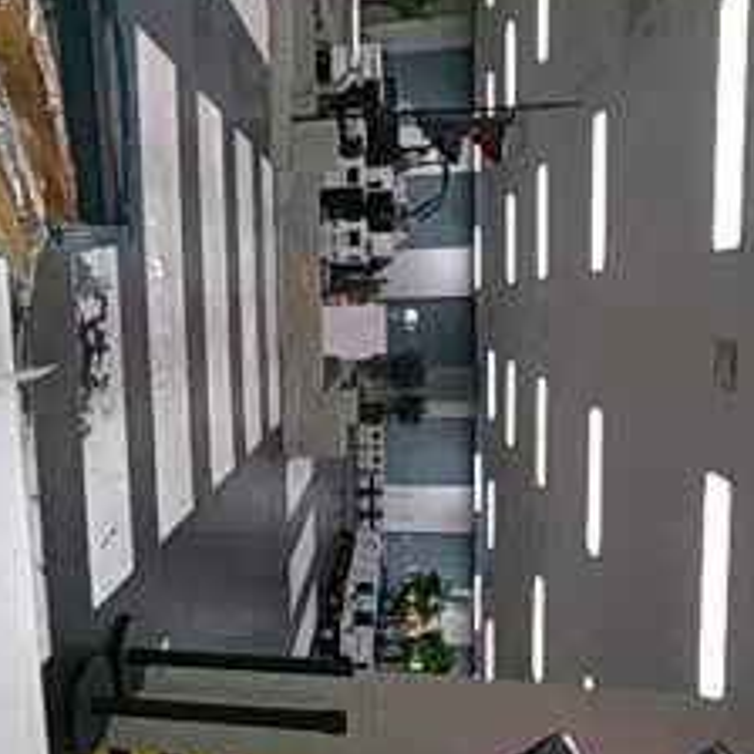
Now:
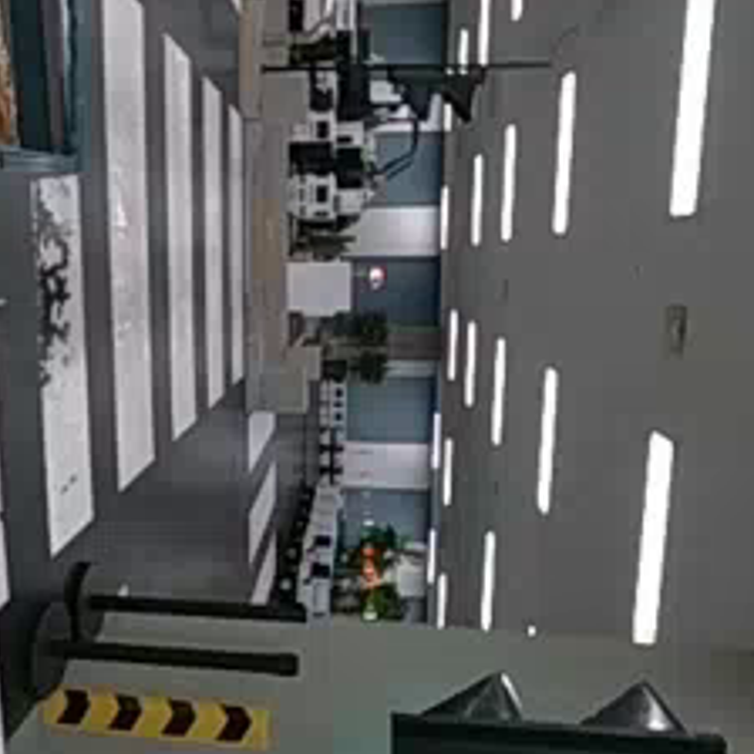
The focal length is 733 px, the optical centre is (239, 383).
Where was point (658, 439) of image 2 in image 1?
[714, 479]
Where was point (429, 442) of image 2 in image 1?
[470, 484]
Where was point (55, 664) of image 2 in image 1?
[97, 721]
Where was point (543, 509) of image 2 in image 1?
[594, 552]
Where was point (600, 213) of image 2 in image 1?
[640, 249]
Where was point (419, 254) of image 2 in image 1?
[453, 294]
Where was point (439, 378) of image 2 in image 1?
[478, 418]
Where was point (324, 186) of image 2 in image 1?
[356, 230]
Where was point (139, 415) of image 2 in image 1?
[178, 465]
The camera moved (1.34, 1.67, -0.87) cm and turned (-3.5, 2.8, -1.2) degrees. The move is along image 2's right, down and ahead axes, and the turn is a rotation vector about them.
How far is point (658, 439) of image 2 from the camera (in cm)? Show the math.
Match in image 1: (714, 479)
Lens distortion: small
Without the rotation = (714, 479) rotated by (3.5, -2.8, 1.2) degrees = (660, 441)
Shift in x = 660 - 658 = 2 px, too small to triangulate
Depth ≈ 390.5 cm
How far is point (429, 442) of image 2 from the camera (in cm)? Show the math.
Match in image 1: (470, 484)
Lens distortion: small
Without the rotation = (470, 484) rotated by (3.5, -2.8, 1.2) degrees = (428, 442)
Shift in x = 428 - 429 = -1 px, too small to triangulate
Depth ≈ 1377.2 cm
